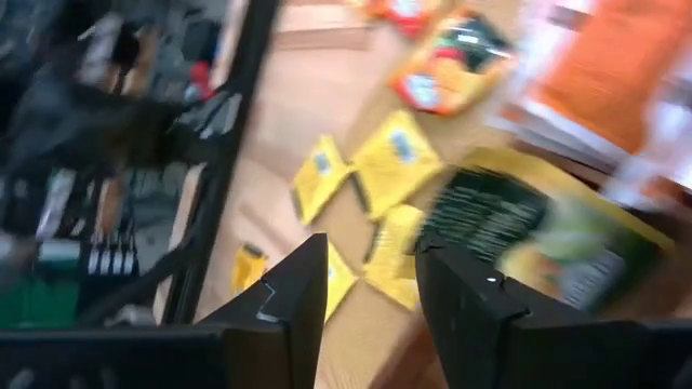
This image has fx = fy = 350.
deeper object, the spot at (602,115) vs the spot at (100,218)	spot at (100,218)
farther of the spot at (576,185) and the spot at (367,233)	spot at (367,233)
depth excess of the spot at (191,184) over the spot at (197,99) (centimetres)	10.9
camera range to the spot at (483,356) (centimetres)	6.6
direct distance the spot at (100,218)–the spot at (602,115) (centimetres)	163.4
